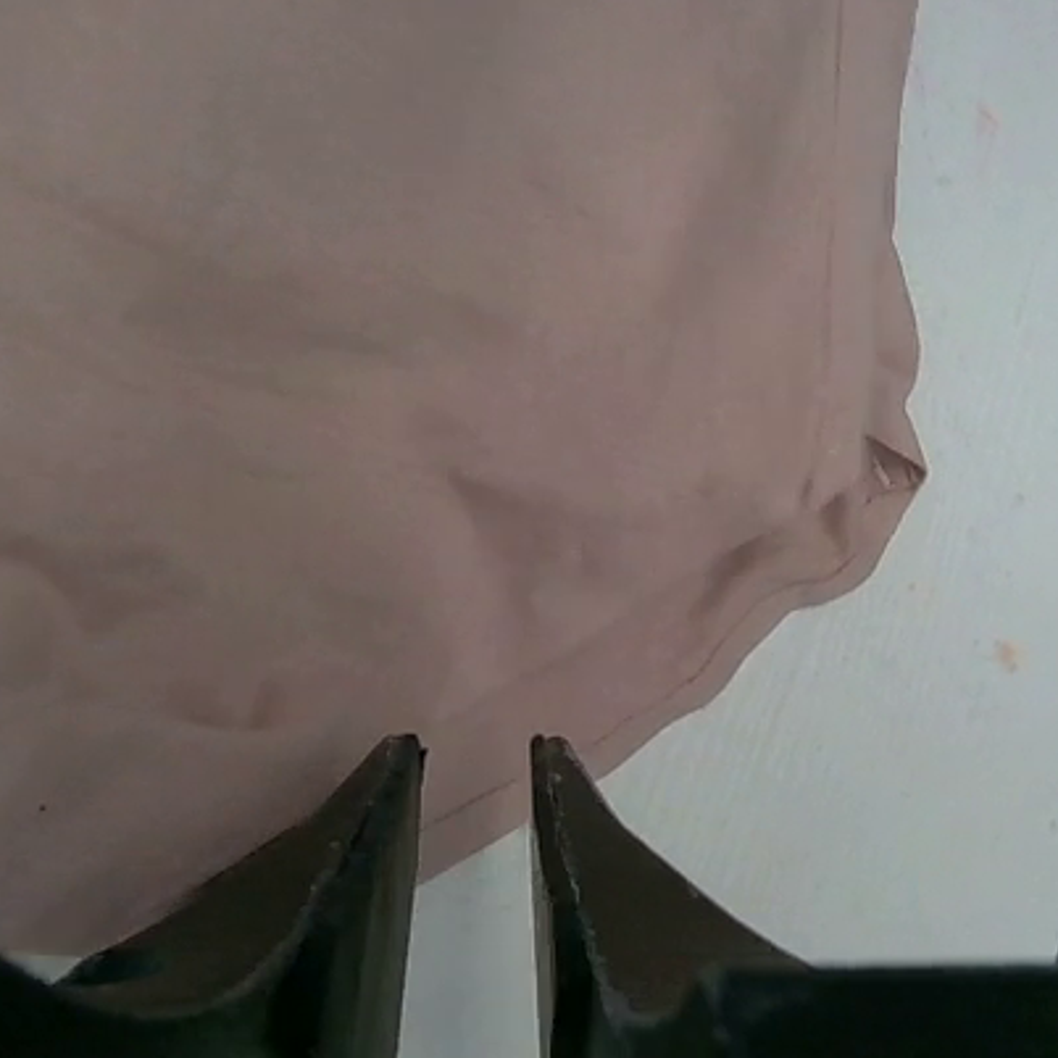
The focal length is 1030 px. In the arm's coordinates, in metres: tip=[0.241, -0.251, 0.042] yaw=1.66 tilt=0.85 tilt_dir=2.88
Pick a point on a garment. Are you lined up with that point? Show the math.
Garment: at (388, 340)
Where the gripper would land, going straight down: (419, 716)
Offset right in the picture ≈ -0.006 m
Offset up in the picture ≈ 0.063 m
Picture right, in the arm's axes = (cos(yaw), sin(yaw)) = (cos(1.66), sin(1.66)) = (-0.089, 0.996)
Picture up, in the arm's axes = (-sin(yaw), cos(yaw)) = (-0.996, -0.089)
Move = offset right × picture right + offset up × picture up = -0.006 × (-0.089, 0.996) + 0.063 × (-0.996, -0.089) = (-0.062, -0.012) m
New position = tip + move = (0.241, -0.251) + (-0.062, -0.012) = (0.179, -0.263) m
Distance to move = √((-0.062)² + (-0.012)²) = 0.063 m
Lined up (within 0.02 m)? 0.063 ≥ 0.02, so no
